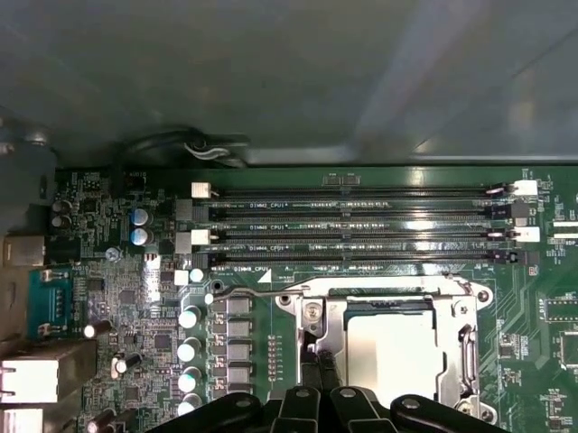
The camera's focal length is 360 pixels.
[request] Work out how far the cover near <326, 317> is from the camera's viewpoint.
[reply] 162 millimeters
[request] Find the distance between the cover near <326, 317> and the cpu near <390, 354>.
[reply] 33 millimeters
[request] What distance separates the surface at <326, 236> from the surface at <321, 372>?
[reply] 61 millimeters
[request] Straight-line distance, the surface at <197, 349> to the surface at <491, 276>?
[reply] 144 millimeters
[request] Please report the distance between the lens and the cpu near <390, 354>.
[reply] 160 millimeters
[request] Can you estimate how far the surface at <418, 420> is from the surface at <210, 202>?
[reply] 119 millimeters
